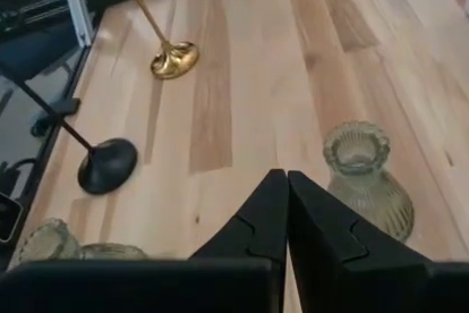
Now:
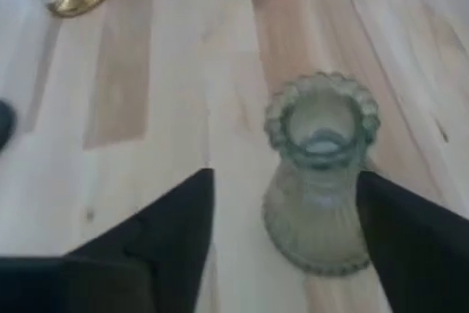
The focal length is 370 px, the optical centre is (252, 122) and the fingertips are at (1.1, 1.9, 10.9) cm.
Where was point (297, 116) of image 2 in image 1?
[341, 147]
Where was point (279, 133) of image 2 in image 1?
[331, 156]
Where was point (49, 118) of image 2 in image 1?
[160, 154]
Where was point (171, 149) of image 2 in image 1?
[252, 174]
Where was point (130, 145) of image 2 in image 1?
[222, 172]
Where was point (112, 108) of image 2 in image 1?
[207, 145]
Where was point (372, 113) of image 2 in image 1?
[385, 144]
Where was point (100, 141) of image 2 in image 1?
[200, 169]
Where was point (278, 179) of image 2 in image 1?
[332, 184]
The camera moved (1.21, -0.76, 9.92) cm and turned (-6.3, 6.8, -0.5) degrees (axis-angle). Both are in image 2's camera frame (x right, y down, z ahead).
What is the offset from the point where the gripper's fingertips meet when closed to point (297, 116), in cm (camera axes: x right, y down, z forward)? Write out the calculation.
Same point in image 1: (341, 147)
Lens distortion: small
With the camera's turn undone = (341, 147) rotated by (6.3, -6.8, 0.5) degrees = (295, 107)
Disparity in y = 107 - 116 = -9 px, too small to triangulate
Depth ≈ 12.3 cm
Right of the camera = (x - centre x) · depth / focal length = (297 - 252) · 12.3 / 370 = 1.5 cm
Down from the camera = (y - centre y) · depth / focal length = (116 - 122) · 12.3 / 370 = -0.2 cm
From the fingertips = (right, down, depth) - fingertips = (1.5, -0.2, 12.3) - (1.1, 1.9, 10.9) = (0.4, -2.1, 1.4) cm
Between the fingers? no
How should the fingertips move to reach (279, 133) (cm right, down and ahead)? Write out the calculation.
Same point in image 1: (331, 156)
Lens distortion: small
With the camera's turn undone = (331, 156) rotated by (6.3, -6.8, 0.5) degrees = (286, 115)
Disparity in y = 115 - 133 = -18 px
Pixels from centre = 115 - 122 = -7 px
Depth = (focal length · move down - pixels from centre · move ahead) / disparity = (370 · (-0.76) - (-7) · 9.92) / (-18) = (-281.2 - (-69.44)) / (-18) = -211.76 / (-18) = 11.8 cm
Right of the camera = (x - centre x) · depth / focal length = (279 - 252) · 11.8 / 370 = 0.9 cm
Down from the camera = (y - centre y) · depth / focal length = (133 - 122) · 11.8 / 370 = 0.4 cm
From the fingertips = (right, down, depth) - fingertips = (0.9, 0.4, 11.8) - (1.1, 1.9, 10.9) = (-0.2, -1.5, 0.9) cm
Between the fingers? maybe
